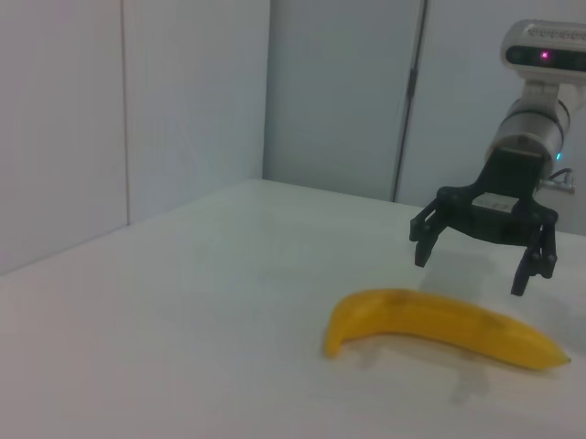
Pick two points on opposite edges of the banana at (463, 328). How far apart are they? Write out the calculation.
Physical span ~ 17.1 cm
Opposite edges: (328, 320), (543, 334)
Apparent span = sqrt((543 - 328)**2 + (334 - 320)**2) = 215 px
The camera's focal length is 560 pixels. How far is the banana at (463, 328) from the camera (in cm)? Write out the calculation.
Depth = focal length * physical span / apparent span = 560 * 17.1 / 215 = 44.5 cm
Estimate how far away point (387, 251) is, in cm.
68.3
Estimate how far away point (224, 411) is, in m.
0.370
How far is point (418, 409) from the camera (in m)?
0.388
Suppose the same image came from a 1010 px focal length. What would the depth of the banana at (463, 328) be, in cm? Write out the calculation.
Depth = focal length * physical span / apparent span = 1010 * 17.1 / 215 = 80.3 cm
